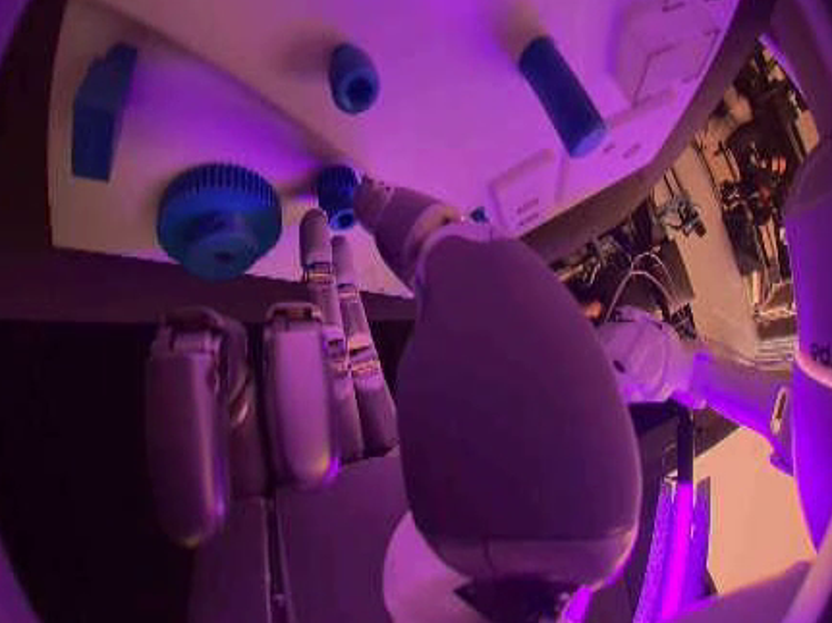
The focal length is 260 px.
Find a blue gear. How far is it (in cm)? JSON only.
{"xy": [221, 215], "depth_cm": 8.9}
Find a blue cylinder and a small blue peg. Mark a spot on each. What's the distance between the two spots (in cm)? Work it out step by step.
Blue cylinder: pixel (560, 93), depth ≈ 6.9 cm
Small blue peg: pixel (354, 80), depth ≈ 5.9 cm
Difference across the image ≈ 6.7 cm
Depth difference = 6.9 - 5.9 = 1.0 cm
Total distance = √(difference across the image² + depth difference²) = √(6.7² + 1.0²) = 6.8 cm
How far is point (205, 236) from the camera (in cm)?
8.6
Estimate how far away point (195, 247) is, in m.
0.088
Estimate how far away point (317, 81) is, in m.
0.066
